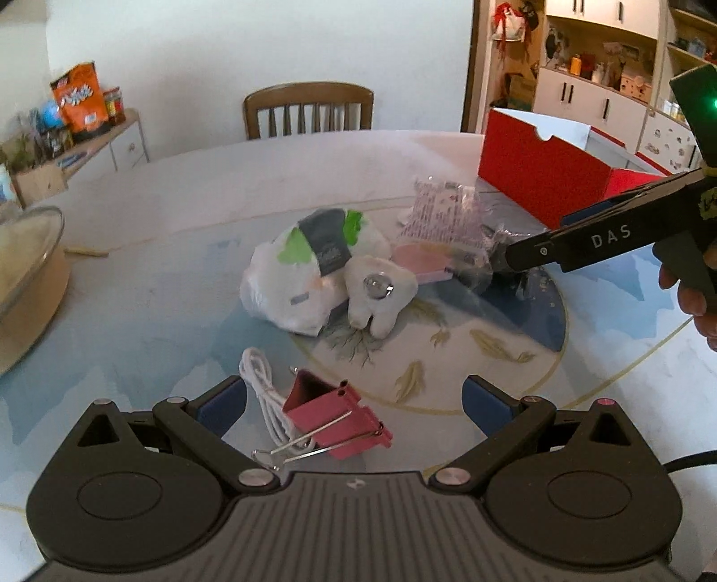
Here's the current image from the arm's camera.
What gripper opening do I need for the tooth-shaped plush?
It measures about 45 mm.

